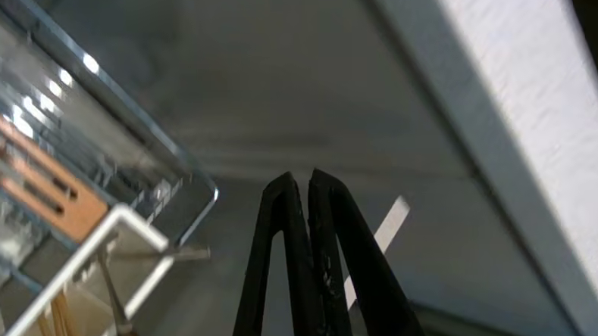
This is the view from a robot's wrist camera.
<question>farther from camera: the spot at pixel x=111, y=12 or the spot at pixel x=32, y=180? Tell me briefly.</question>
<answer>The spot at pixel x=111, y=12 is the more distant one.</answer>
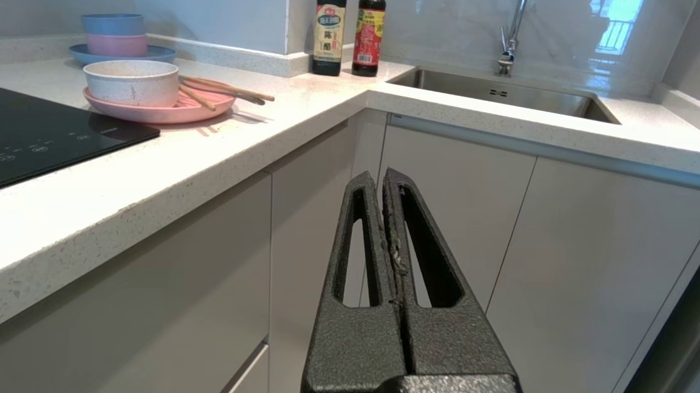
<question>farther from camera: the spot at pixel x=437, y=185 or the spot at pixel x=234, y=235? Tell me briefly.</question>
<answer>The spot at pixel x=437, y=185 is the more distant one.</answer>
